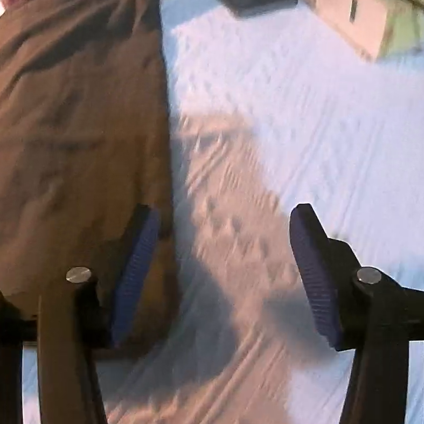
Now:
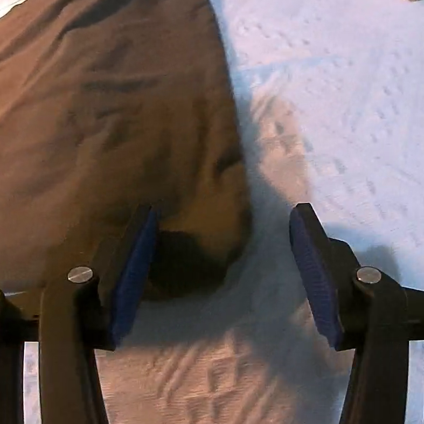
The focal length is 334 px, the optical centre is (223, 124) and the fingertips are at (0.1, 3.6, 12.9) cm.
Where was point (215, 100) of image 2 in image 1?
[154, 169]
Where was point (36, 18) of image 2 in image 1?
out of view
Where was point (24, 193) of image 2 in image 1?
out of view
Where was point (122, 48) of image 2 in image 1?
[71, 100]
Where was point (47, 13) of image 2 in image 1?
[8, 45]
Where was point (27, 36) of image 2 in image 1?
out of view
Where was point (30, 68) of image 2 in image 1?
out of view
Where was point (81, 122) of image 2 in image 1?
[26, 182]
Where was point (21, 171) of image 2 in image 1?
out of view
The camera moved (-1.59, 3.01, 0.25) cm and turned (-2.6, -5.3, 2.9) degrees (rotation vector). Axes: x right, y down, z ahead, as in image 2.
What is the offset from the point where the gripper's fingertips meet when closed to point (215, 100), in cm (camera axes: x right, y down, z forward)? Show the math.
In image 1: (154, 169)
Lens distortion: small
With the camera's turn undone = (154, 169) rotated by (2.6, 5.3, -2.9) degrees = (188, 156)
Parallax in y = 156 - 100 = 56 px
Pixels from centre = 156 - 124 = 32 px
Depth = (focal length * move down - pixels from centre * move ahead) / parallax = (334 * 3.01 - 32 * 0.25) / 56 = (1005.34 - 8) / 56 = 997.34 / 56 = 17.8 cm
Right of the camera = (x - centre x) * depth / focal length = (215 - 223) * 17.8 / 334 = -0.4 cm
Down from the camera = (y - centre y) * depth / focal length = (100 - 124) * 17.8 / 334 = -1.3 cm
Offset = (right, down, depth) - fingertips = (-0.4, -1.3, 17.8) - (0.1, 3.6, 12.9) = (-0.5, -4.9, 4.9) cm
Between the fingers? no
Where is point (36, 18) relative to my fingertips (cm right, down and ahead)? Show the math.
In image 1: out of view, so can't triangulate
Depth by eye: about 26.8 cm
Right of the camera: about -17.6 cm
Down from the camera: about -10.0 cm
Offset = (right, down, depth) - fingertips = (-17.6, -10.0, 26.8) - (0.1, 3.6, 12.9) = (-17.7, -13.6, 13.9) cm
Between the fingers? no
